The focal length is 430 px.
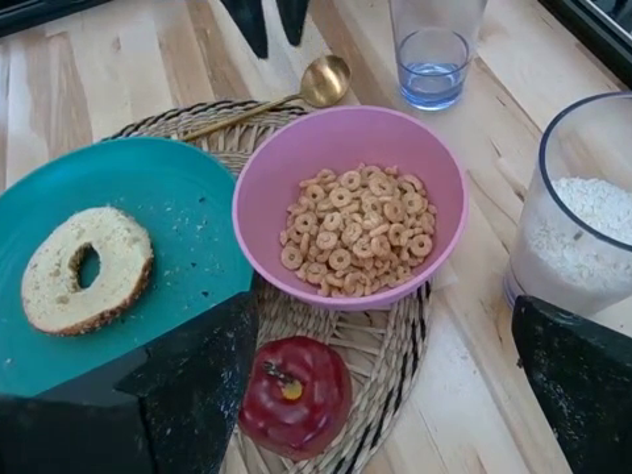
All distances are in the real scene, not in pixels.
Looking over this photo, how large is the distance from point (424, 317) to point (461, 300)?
0.108 ft

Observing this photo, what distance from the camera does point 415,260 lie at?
0.305 meters

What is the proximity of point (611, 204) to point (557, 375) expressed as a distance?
0.189m

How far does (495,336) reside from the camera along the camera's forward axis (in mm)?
293

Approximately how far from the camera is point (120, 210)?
38.4cm

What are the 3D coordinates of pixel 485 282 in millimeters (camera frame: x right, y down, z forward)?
(129, 35, 314)

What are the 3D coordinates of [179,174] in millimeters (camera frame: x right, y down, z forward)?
(-118, -54, 380)

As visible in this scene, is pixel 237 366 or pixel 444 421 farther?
pixel 444 421

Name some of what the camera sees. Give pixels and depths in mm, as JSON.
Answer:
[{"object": "dark red fruit", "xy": [294, 394], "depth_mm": 229}, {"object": "tan bagel", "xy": [84, 269], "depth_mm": 353}, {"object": "round teal plate", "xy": [1, 290], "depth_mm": 364}, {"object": "pink bowl", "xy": [350, 203], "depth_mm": 318}]

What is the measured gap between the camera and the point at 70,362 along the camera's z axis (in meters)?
0.326

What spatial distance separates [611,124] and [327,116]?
196mm

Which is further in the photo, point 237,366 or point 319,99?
point 319,99

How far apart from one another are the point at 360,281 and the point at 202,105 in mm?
274

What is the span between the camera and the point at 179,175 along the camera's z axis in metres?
0.381

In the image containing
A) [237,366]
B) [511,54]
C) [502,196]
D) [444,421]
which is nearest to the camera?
[237,366]

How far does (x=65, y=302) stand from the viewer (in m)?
0.331

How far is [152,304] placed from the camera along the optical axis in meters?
0.337

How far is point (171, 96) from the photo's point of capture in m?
0.483
